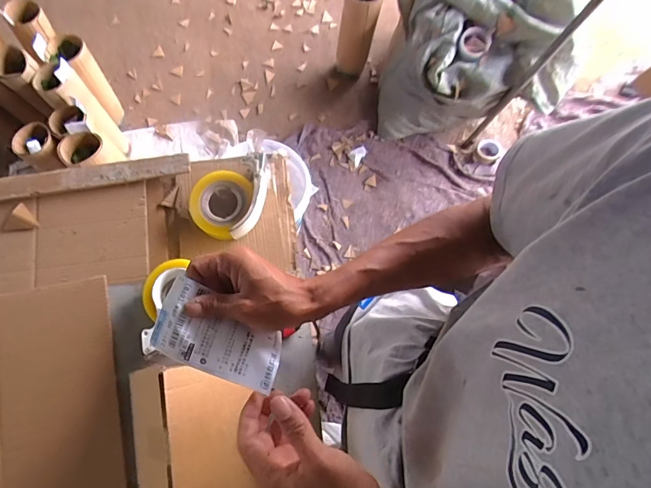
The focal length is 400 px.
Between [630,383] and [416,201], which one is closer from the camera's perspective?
[630,383]

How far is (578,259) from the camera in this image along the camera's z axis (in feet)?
0.897

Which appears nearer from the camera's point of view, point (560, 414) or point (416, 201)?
point (560, 414)

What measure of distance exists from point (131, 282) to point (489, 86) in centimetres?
124.1

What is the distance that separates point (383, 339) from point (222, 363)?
224mm

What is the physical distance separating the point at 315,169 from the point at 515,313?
1.412 metres

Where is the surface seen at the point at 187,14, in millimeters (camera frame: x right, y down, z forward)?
(-711, -1171, 1964)

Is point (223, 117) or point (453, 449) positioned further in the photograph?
point (223, 117)

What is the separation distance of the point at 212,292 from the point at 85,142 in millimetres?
1128

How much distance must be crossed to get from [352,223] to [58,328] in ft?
3.667

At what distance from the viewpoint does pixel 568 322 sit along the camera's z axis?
10.13 inches

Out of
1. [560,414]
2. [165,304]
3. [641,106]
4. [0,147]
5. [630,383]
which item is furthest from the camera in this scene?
[0,147]

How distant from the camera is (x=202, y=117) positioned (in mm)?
1683

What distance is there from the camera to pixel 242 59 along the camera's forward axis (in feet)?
6.003

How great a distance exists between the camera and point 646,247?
0.239 meters

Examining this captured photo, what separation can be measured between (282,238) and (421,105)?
1.138 meters

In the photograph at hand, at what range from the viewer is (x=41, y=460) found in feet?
2.051

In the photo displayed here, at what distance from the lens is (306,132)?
64.72 inches

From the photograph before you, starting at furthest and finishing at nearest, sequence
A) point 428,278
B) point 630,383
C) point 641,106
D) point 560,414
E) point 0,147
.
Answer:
point 0,147 → point 428,278 → point 641,106 → point 560,414 → point 630,383

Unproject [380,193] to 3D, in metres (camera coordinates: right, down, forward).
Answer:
(0.218, -0.207, 1.664)

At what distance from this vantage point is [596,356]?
233 mm

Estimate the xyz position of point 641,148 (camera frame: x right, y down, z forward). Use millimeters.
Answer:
(189, -58, 261)

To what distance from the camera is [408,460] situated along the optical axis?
1.331 feet
